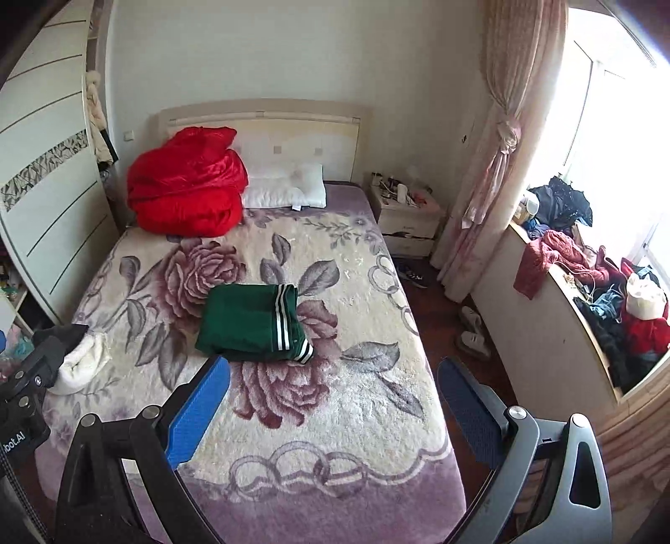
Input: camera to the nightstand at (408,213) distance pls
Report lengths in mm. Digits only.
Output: 1871
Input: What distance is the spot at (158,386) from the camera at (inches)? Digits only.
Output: 25.7
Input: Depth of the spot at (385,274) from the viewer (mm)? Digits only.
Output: 1245
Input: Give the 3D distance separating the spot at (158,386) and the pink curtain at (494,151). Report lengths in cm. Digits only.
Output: 190.1
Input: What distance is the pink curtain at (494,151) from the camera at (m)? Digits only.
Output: 1.150
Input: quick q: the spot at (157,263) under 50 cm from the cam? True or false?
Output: false
